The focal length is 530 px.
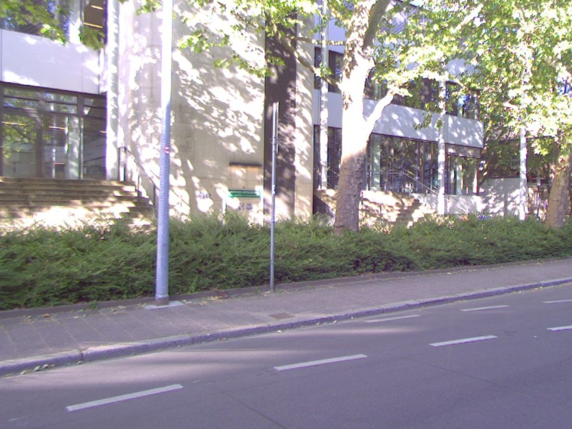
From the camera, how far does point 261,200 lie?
61.4ft

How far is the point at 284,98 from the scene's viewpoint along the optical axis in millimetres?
19255

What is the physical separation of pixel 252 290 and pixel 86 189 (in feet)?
27.6

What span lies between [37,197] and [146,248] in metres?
7.24

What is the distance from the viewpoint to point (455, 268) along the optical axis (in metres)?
12.3

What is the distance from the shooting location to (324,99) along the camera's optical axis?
21.4 m

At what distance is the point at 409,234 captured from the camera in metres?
13.2

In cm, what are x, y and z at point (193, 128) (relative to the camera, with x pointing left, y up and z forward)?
(291, 265, 1730)

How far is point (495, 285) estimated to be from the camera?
10348 millimetres

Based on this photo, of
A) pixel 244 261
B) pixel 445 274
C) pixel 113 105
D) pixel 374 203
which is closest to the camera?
pixel 244 261

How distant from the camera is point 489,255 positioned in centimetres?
1319

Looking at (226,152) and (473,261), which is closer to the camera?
(473,261)

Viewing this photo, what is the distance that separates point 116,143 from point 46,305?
33.3 ft

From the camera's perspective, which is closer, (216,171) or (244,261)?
(244,261)

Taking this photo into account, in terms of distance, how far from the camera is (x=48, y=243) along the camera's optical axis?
27.6 feet

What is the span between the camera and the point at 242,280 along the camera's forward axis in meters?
9.29

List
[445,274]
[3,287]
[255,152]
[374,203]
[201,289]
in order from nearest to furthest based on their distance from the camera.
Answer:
1. [3,287]
2. [201,289]
3. [445,274]
4. [255,152]
5. [374,203]

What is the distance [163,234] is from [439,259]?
20.8 ft

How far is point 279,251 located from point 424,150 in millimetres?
28652

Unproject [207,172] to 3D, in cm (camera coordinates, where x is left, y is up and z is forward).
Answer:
(253, 133, 1754)

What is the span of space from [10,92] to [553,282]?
22.1 m

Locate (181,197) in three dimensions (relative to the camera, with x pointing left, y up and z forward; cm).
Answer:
(271, 44, 1426)

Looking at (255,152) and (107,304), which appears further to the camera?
(255,152)
